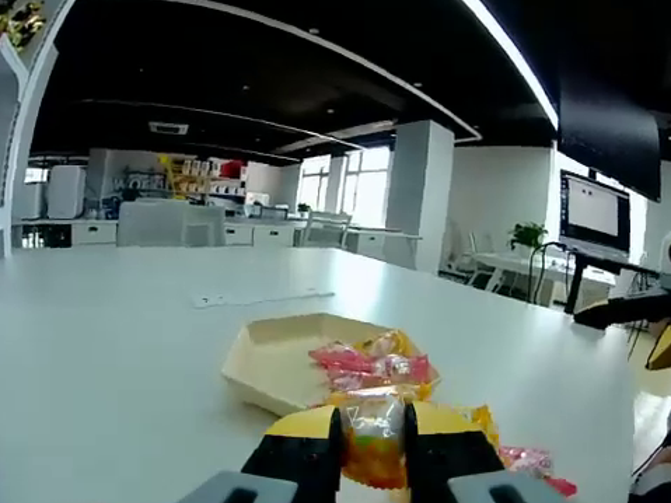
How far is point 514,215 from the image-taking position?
406.3cm

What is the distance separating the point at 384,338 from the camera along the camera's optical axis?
323mm

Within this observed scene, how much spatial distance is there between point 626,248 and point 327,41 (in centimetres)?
297.6

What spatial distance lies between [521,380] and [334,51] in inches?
131.78

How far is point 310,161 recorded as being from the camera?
5.791 meters

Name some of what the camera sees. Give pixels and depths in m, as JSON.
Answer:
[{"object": "yellow-wrapped marshmallow", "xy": [376, 435], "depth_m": 0.086}, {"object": "monitor", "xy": [594, 215], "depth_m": 0.671}, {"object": "cream hexagonal bowl", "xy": [266, 356], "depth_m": 0.308}]

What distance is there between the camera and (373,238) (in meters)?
3.331

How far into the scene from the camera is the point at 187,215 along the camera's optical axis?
102.4cm

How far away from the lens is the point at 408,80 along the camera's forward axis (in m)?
3.109

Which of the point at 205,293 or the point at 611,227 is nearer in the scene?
the point at 205,293

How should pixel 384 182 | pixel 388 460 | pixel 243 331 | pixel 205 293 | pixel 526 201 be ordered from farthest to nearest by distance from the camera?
1. pixel 384 182
2. pixel 526 201
3. pixel 205 293
4. pixel 243 331
5. pixel 388 460

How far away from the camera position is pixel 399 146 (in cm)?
439.5

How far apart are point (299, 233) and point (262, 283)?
223.7 cm

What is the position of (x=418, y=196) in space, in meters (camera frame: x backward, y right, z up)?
(-4.067, 1.170, 0.789)

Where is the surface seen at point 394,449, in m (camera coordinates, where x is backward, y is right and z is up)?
(-0.082, 0.018, -0.066)

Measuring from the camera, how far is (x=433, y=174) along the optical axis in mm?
4062

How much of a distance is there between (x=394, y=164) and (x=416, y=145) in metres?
0.498

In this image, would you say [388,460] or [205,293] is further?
[205,293]
